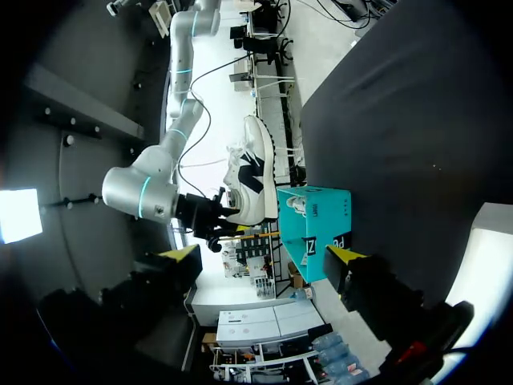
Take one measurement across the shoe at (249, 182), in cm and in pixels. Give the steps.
Actual size ≈ 28.0 cm
Opposite edges: (245, 118), (252, 225)
Size in pixels = √((252 - 245)² + (225 - 118)²) = 107 px
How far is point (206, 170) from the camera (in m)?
3.19
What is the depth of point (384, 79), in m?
0.24
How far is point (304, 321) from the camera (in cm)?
219.9
